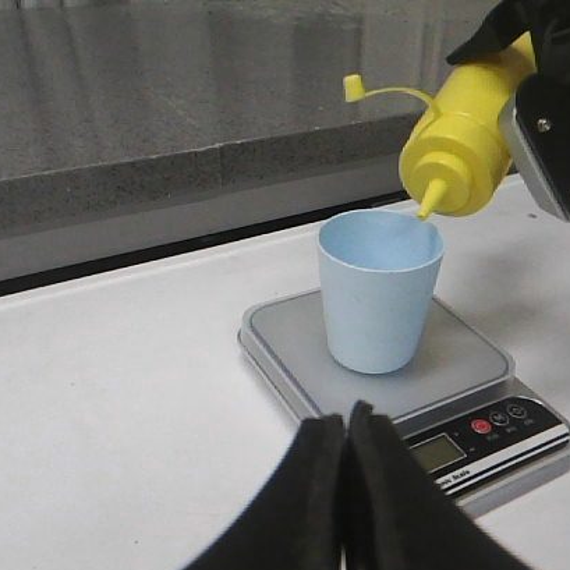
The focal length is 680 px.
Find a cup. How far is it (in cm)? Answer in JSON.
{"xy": [381, 290], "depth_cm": 37.6}
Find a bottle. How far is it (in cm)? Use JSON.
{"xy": [457, 140], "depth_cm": 37.9}
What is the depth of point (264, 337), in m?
0.456
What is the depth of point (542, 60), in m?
0.366
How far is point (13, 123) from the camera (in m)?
0.606
